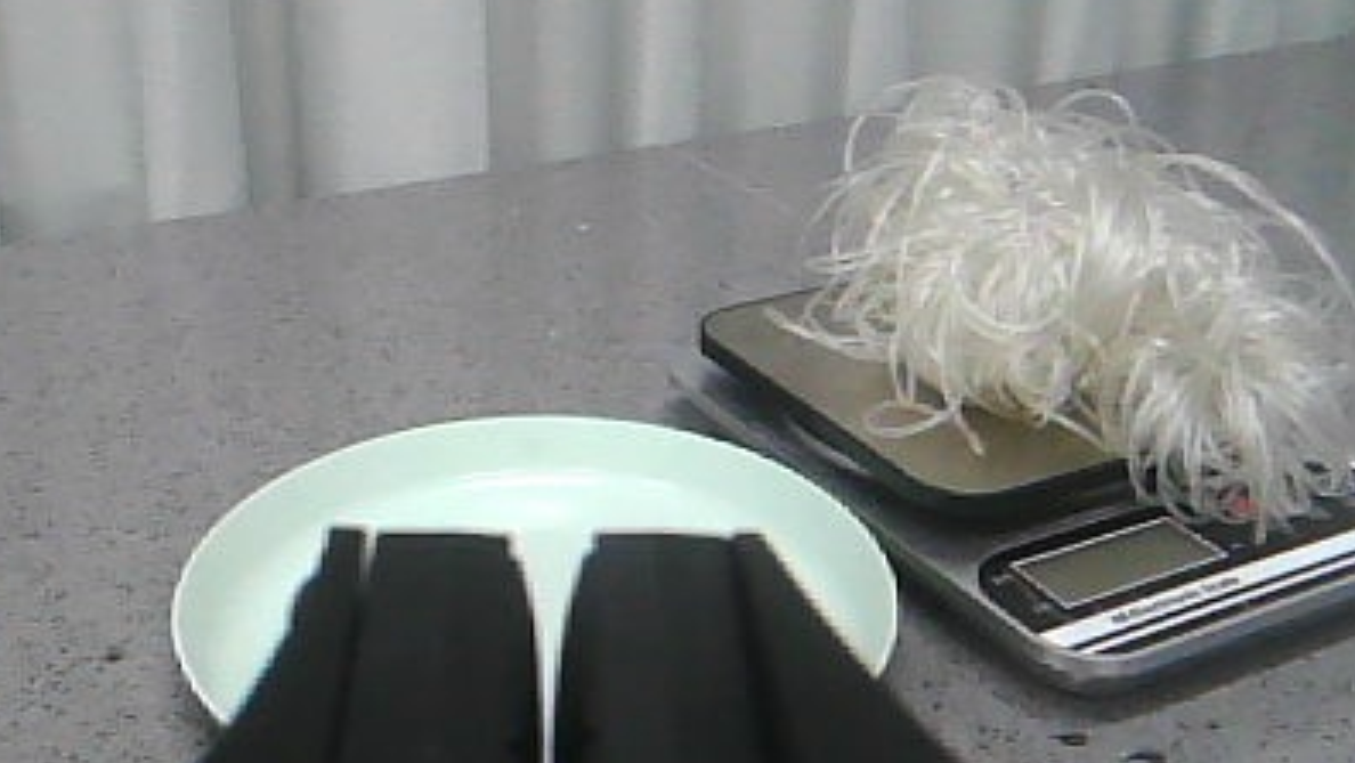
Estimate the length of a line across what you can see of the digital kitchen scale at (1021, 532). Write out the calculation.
Physical size ≈ 18.3 cm
Opposite edges: (709, 420), (1330, 612)
Size in pixels = √((1330 − 709)² + (612 − 420)²) = 650 px
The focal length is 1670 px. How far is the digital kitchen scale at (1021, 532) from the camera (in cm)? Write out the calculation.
Distance = focal length × physical size / size in pixels = 1670 × 18.3 / 650 = 47.0 cm
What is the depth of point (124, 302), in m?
0.67
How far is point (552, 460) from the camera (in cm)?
51.2
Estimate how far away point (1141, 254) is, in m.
0.46
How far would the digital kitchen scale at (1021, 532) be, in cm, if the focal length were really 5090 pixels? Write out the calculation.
Distance = focal length × physical size / size in pixels = 5090 × 18.3 / 650 = 143.3 cm
